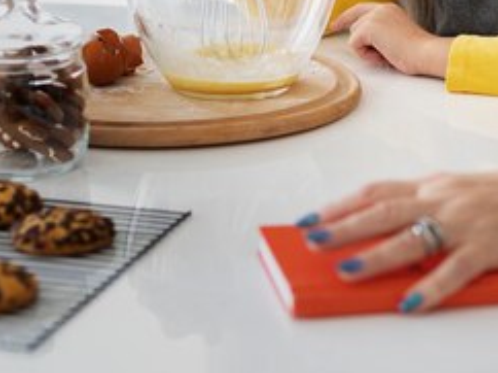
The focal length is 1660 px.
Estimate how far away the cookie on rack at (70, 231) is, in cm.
104.3
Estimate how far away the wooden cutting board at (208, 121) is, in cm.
131.5
